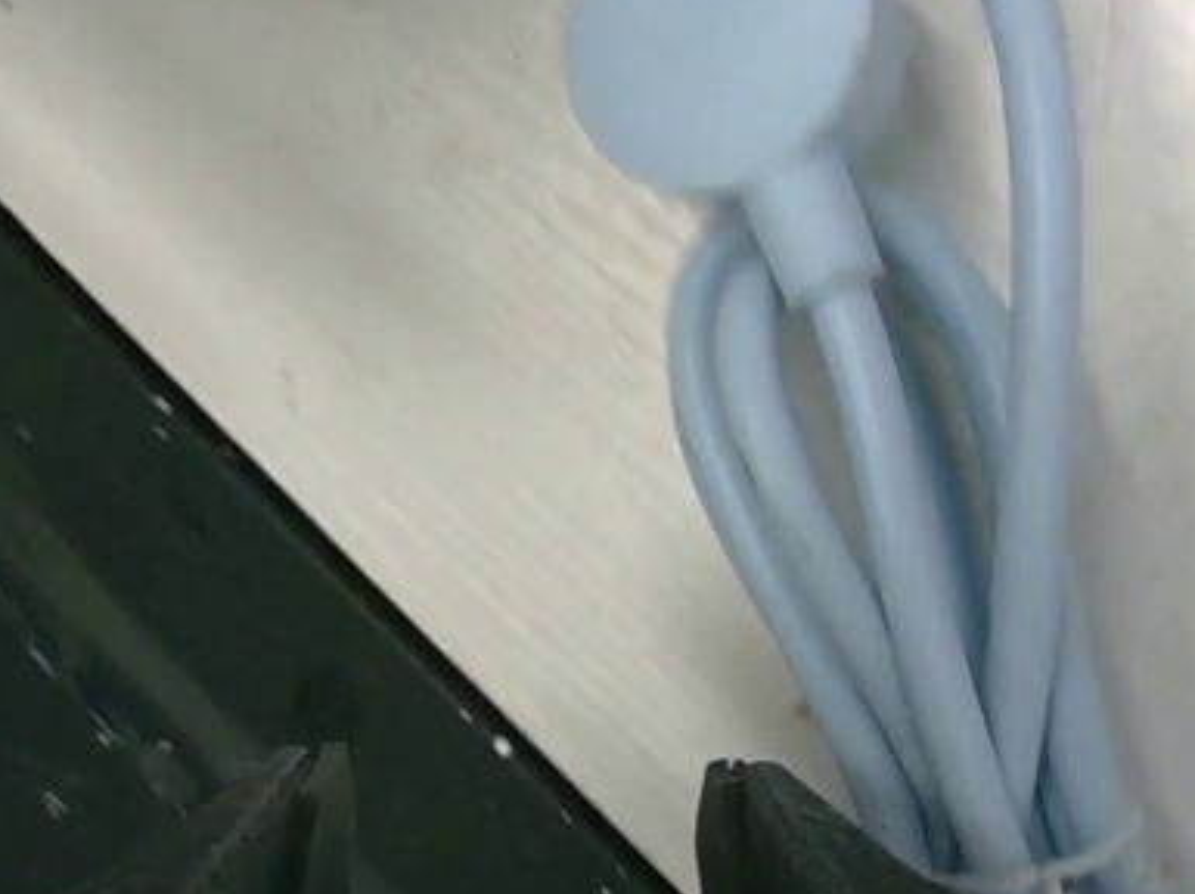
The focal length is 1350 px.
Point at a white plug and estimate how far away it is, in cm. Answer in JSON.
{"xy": [737, 17], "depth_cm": 14.3}
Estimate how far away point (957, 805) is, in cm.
15.6
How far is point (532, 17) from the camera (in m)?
0.192
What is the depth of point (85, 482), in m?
0.253
